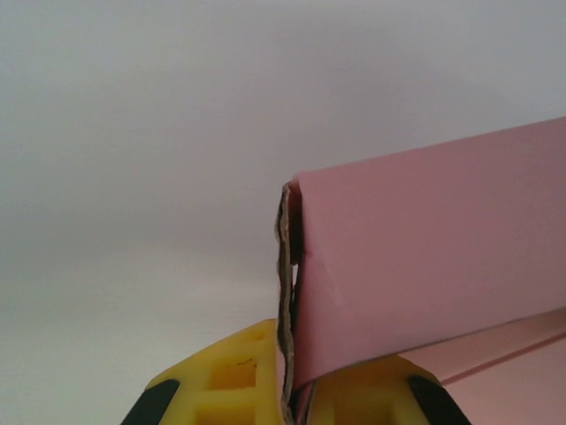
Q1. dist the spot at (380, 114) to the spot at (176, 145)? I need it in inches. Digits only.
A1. 6.5

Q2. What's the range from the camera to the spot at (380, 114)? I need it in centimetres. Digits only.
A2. 28.8

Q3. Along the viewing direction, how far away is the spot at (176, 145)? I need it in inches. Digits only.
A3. 9.8

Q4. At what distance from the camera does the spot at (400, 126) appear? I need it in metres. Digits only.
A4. 0.287

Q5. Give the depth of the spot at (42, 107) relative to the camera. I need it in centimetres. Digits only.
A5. 24.2

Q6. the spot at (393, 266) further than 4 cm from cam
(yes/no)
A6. Yes

